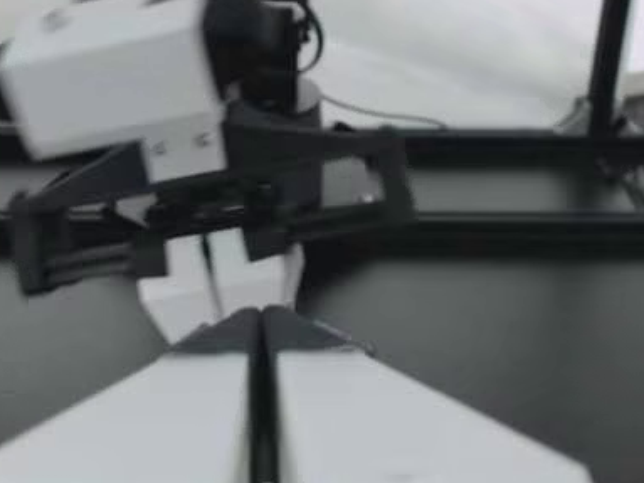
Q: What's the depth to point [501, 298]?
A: About 726 mm.
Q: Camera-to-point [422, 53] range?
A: About 1079 mm.
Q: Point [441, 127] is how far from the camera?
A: About 972 mm.
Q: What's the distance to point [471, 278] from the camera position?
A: About 749 mm.
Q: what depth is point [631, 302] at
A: About 726 mm.
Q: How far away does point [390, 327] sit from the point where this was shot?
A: About 690 mm.
